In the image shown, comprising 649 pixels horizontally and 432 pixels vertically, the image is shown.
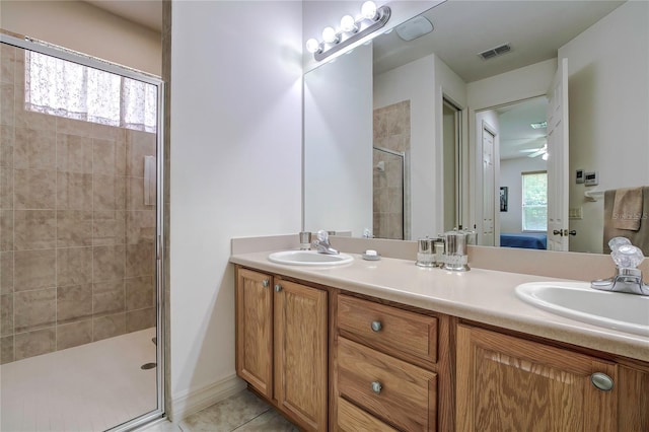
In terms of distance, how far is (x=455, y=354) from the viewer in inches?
31.2

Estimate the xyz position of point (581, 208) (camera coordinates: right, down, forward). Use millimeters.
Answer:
(946, -28, 1054)

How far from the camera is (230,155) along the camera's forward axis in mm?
1668

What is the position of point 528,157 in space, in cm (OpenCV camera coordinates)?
(84, -24, 117)

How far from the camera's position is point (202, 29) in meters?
1.55

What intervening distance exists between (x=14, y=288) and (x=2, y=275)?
0.36 feet

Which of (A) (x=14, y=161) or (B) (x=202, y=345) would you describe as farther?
(A) (x=14, y=161)

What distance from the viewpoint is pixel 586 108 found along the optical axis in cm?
104

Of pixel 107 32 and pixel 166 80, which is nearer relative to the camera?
pixel 166 80

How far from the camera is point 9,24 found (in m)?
1.83

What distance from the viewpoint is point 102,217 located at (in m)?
2.30

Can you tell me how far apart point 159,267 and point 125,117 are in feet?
5.17

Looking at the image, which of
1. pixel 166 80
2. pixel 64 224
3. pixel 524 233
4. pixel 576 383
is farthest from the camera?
pixel 64 224

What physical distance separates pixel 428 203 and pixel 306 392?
1.04 metres

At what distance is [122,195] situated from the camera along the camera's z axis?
238 centimetres

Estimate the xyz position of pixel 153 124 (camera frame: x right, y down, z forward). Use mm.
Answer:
(-993, -533, 1664)

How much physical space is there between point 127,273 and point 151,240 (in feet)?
2.14

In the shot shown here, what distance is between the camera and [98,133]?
2271 millimetres

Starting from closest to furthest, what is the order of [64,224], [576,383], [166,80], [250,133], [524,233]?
[576,383] < [524,233] < [166,80] < [250,133] < [64,224]

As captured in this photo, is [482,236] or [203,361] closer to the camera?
[482,236]

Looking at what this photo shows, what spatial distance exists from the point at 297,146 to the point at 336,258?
0.89m

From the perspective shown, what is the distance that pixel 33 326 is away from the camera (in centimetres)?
199

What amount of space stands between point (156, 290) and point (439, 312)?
1.38 meters
